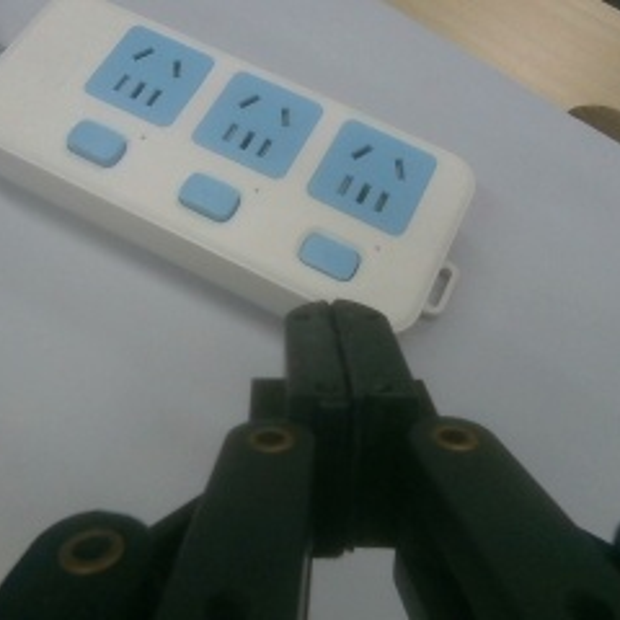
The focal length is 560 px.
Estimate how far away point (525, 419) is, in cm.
19.1
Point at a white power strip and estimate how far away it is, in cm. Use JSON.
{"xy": [303, 202], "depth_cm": 18.0}
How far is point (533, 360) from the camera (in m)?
0.198
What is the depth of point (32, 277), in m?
0.198
